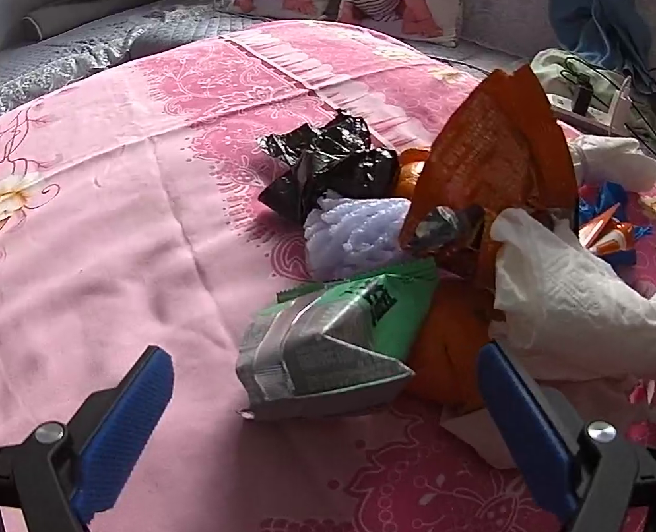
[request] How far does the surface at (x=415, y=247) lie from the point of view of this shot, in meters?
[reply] The depth is 0.161 m.
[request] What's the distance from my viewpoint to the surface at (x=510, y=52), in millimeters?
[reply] Roughly 1011 mm from the viewpoint.
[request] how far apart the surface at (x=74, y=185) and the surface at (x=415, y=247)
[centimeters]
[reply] About 25.6 cm apart.
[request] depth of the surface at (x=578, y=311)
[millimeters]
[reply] It's about 104 mm away.
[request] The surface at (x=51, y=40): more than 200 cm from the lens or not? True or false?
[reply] false
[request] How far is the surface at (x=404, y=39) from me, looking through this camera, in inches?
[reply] 39.2 in, roughly.
